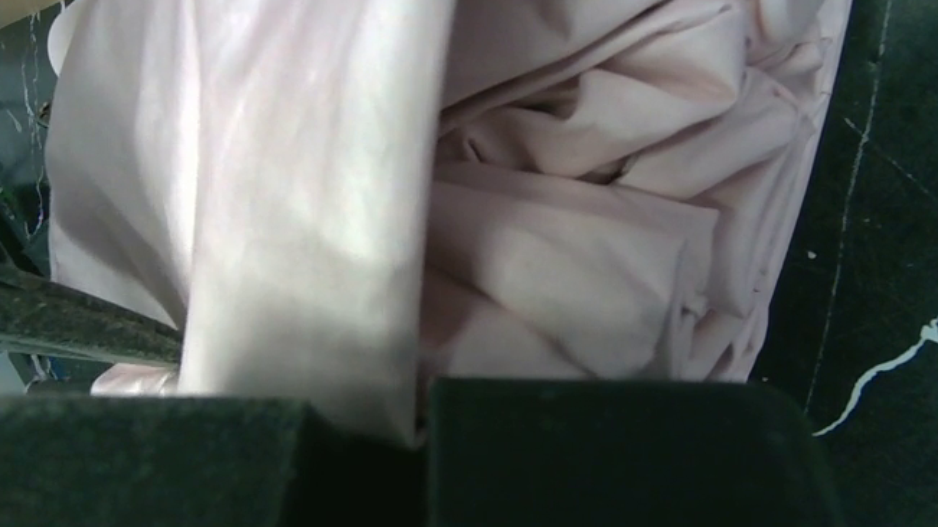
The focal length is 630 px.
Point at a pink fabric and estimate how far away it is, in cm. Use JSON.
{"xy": [307, 167], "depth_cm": 6.2}
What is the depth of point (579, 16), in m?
0.077
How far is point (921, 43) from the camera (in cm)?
9.1
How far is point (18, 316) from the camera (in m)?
0.071
